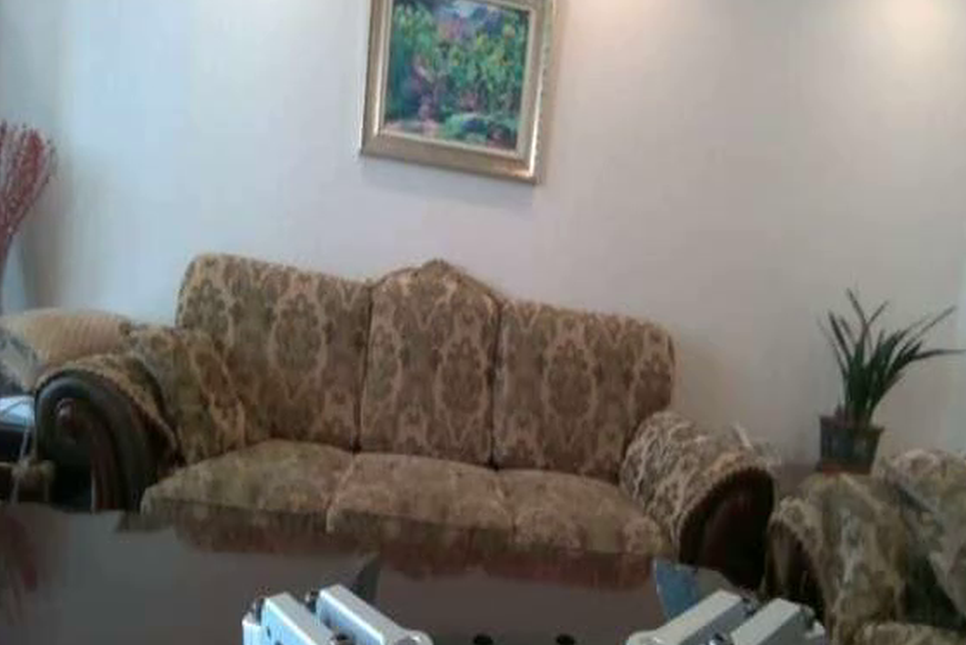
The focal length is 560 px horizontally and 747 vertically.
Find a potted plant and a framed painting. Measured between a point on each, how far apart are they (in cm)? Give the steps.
Potted plant: pixel (875, 358), depth ≈ 254.6 cm
Framed painting: pixel (460, 35), depth ≈ 251.5 cm
Offset across the image ≈ 218.2 cm
Depth offset = 254.6 - 251.5 = 3.1 cm
Straight-line distance = sqrt(offset across the image^2 + depth offset^2) = sqrt(218.2^2 + 3.1^2) = 218.2 cm
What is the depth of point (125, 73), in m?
2.44
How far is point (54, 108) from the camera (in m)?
2.42
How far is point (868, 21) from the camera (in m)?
2.68
